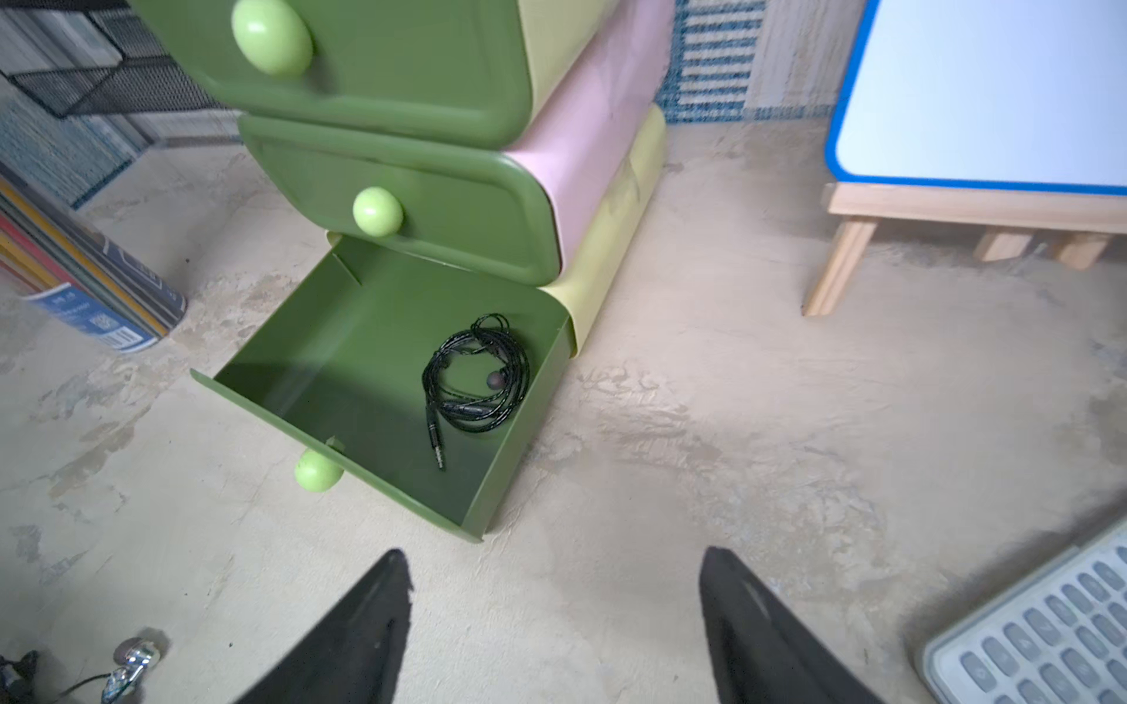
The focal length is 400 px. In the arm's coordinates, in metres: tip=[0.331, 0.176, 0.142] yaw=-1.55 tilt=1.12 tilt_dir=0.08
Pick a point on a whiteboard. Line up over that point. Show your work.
Whiteboard: at (984, 91)
Spot straight below the gripper: (593, 625)
Offset right in the image ≈ 0.202 m
Offset up in the image ≈ 0.187 m
Image right, in the arm's axes = (cos(yaw), sin(yaw)) = (cos(-1.55), sin(-1.55)) = (0.021, -1.000)
Image up, in the arm's axes = (-sin(yaw), cos(yaw)) = (1.000, 0.021)
Move = offset right · image right + offset up · image up = 0.202 · (0.021, -1.000) + 0.187 · (1.000, 0.021) = (0.191, -0.198) m
Goal = tip + move = (0.331, 0.176) + (0.191, -0.198) = (0.522, -0.022) m
Distance to move = √(0.191² + (-0.198)²) = 0.275 m
Lined up to begin with (within 0.02 m)? 0.275 ≥ 0.02, so no
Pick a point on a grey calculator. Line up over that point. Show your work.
Grey calculator: at (988, 658)
Spot straight below the gripper: (593, 625)
Offset right in the image ≈ 0.164 m
Offset up in the image ≈ -0.012 m
Image right, in the arm's axes = (cos(yaw), sin(yaw)) = (cos(-1.55), sin(-1.55)) = (0.021, -1.000)
Image up, in the arm's axes = (-sin(yaw), cos(yaw)) = (1.000, 0.021)
Move = offset right · image right + offset up · image up = 0.164 · (0.021, -1.000) + (-0.012) · (1.000, 0.021) = (-0.009, -0.164) m
Goal = tip + move = (0.331, 0.176) + (-0.009, -0.164) = (0.322, 0.012) m
Distance to move = √((-0.009)² + (-0.164)²) = 0.164 m
Lined up to begin with (within 0.02 m)? 0.164 ≥ 0.02, so no
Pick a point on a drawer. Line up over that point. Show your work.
Drawer: at (475, 206)
Spot straight below the gripper: (593, 625)
Offset right in the image ≈ -0.041 m
Offset up in the image ≈ 0.147 m
Image right, in the arm's axes = (cos(yaw), sin(yaw)) = (cos(-1.55), sin(-1.55)) = (0.021, -1.000)
Image up, in the arm's axes = (-sin(yaw), cos(yaw)) = (1.000, 0.021)
Move = offset right · image right + offset up · image up = -0.041 · (0.021, -1.000) + 0.147 · (1.000, 0.021) = (0.146, 0.044) m
Goal = tip + move = (0.331, 0.176) + (0.146, 0.044) = (0.477, 0.220) m
Distance to move = √(0.146² + 0.044²) = 0.152 m
Lined up to begin with (within 0.02 m)? 0.152 ≥ 0.02, so no
